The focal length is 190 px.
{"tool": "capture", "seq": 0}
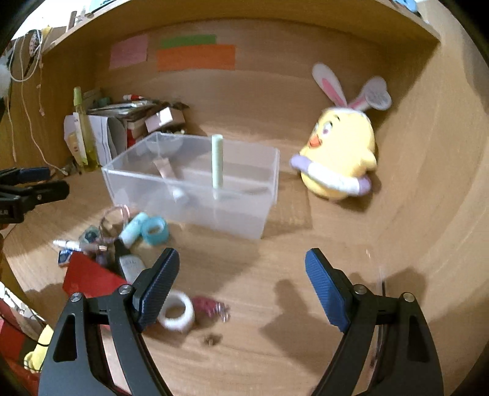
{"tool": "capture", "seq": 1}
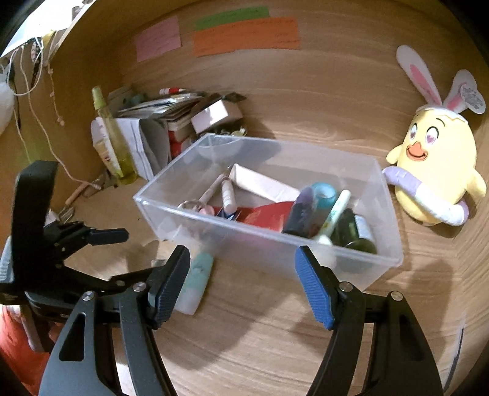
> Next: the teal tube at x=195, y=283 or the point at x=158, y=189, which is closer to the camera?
The teal tube at x=195, y=283.
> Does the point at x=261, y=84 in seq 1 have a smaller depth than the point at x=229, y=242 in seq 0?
No.
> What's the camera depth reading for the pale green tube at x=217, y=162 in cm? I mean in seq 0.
26.7 centimeters.
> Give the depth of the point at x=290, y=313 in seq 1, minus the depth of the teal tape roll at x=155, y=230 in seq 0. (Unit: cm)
-9.4 centimeters.
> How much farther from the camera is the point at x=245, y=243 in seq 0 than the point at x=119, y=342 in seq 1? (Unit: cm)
12.3 centimeters.
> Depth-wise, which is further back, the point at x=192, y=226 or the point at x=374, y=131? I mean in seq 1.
The point at x=374, y=131.
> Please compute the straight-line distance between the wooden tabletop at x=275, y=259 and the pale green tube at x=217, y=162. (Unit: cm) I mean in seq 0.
15.6 centimeters.
